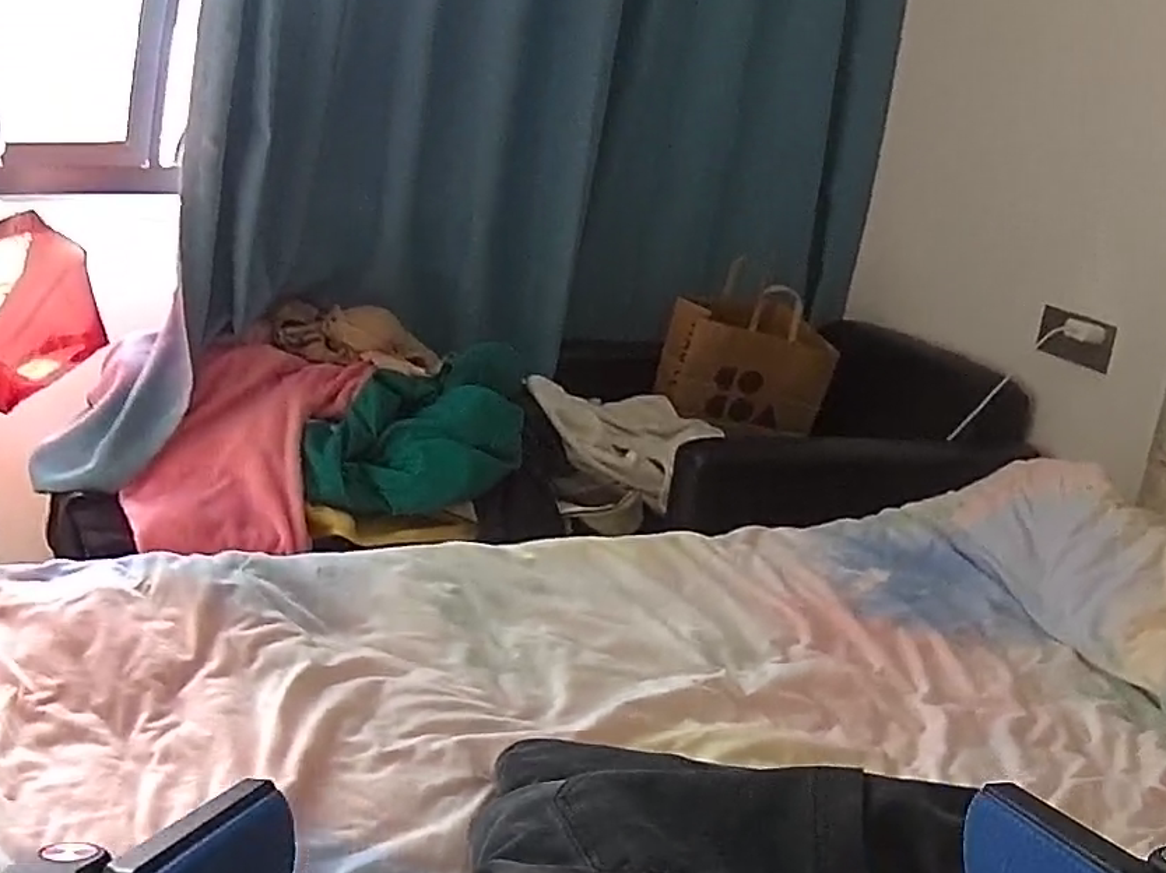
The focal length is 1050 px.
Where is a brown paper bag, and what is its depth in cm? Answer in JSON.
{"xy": [750, 366], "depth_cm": 193.5}
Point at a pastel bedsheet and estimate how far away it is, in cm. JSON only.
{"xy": [1022, 625], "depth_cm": 111.2}
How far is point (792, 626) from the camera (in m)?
1.015
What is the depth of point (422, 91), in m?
1.717
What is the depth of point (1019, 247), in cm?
180.0
